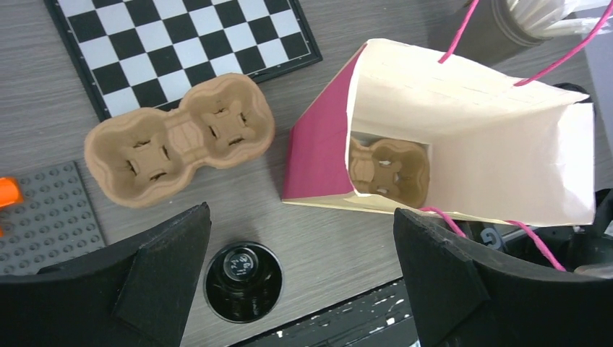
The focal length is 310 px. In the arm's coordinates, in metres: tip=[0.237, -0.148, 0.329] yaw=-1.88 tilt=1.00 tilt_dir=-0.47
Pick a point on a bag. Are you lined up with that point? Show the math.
Bag: pixel (503, 135)
Where the gripper would land if lowered vertically: (249, 209)
Gap right in the image ≈ 0.253 m
Gap up in the image ≈ 0.081 m
Image right, in the arm's axes = (cos(yaw), sin(yaw)) = (cos(-1.88), sin(-1.88)) = (-0.304, -0.953)
Image up, in the arm's axes = (-sin(yaw), cos(yaw)) = (0.953, -0.304)
Move = gap right × image right + gap up × image up = 0.253 × (-0.304, -0.953) + 0.081 × (0.953, -0.304) = (0.000, -0.266) m
Goal = tip + move = (0.237, -0.148) + (0.000, -0.266) = (0.237, -0.414) m
Length of the move = √(0.000² + (-0.266)²) = 0.266 m
Lined up (within 0.02 m)? 0.266 ≥ 0.02, so no
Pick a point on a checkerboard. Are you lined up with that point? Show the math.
Checkerboard: pixel (149, 46)
Where the gripper would land if lowered vertically: (249, 209)
Gap right in the image ≈ -0.139 m
Gap up in the image ≈ 0.215 m
Image right, in the arm's axes = (cos(yaw), sin(yaw)) = (cos(-1.88), sin(-1.88)) = (-0.304, -0.953)
Image up, in the arm's axes = (-sin(yaw), cos(yaw)) = (0.953, -0.304)
Move = gap right × image right + gap up × image up = -0.139 × (-0.304, -0.953) + 0.215 × (0.953, -0.304) = (0.247, 0.067) m
Goal = tip + move = (0.237, -0.148) + (0.247, 0.067) = (0.484, -0.081) m
Length of the move = √(0.247² + 0.067²) = 0.256 m
Lined up (within 0.02 m)? 0.256 ≥ 0.02, so no
